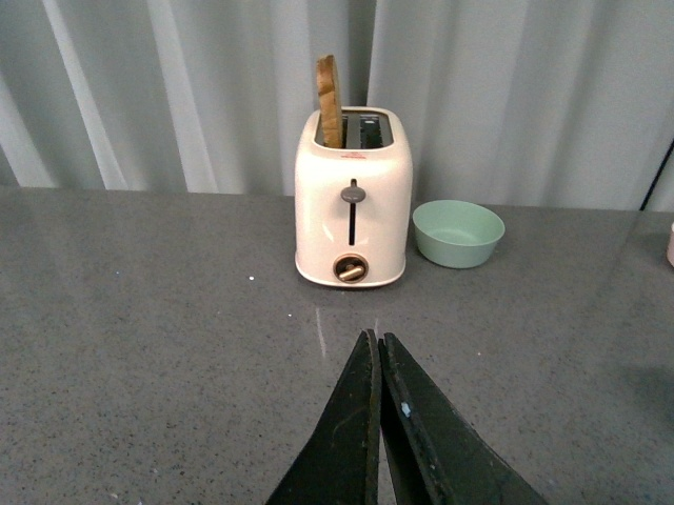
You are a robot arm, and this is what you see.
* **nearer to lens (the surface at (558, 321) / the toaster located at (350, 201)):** the toaster located at (350, 201)
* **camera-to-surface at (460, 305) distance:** 48.7 cm
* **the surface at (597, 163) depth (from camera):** 65.8 cm
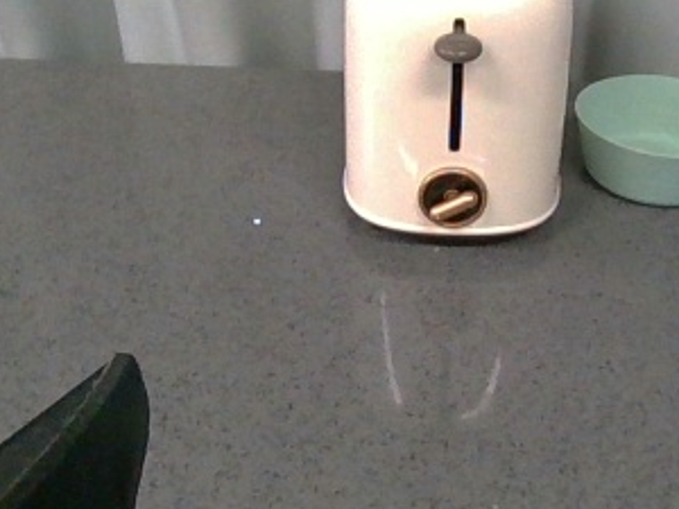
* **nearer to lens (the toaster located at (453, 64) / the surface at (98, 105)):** the toaster located at (453, 64)
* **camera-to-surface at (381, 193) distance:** 52.9 cm
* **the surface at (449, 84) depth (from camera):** 47.4 cm
